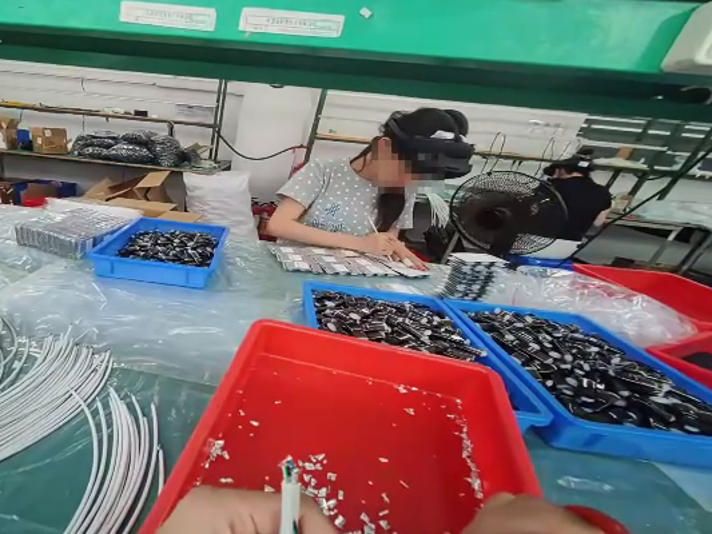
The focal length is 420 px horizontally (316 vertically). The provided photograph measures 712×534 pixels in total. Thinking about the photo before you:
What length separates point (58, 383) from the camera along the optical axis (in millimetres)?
385

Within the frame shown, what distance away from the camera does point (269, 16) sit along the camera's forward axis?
0.31 m

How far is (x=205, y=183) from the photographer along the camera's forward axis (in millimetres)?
2414

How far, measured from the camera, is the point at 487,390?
1.495 ft

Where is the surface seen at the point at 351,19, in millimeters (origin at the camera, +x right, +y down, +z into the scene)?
(-8, -236, 323)

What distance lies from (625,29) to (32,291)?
30.20 inches

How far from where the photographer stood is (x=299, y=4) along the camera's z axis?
0.31 meters

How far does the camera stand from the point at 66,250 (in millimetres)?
731

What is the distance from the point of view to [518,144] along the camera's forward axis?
3266mm

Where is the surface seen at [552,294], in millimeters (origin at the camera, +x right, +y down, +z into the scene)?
(346, 73, 957)

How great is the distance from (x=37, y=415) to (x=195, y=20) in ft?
1.59

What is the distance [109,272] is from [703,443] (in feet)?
2.81

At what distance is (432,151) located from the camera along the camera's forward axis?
102.7 centimetres

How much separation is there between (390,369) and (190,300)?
382 millimetres

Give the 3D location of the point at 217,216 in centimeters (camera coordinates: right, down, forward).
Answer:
(-79.6, -39.7, 233.5)

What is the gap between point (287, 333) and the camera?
18.39 inches

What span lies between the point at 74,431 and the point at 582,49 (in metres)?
0.58
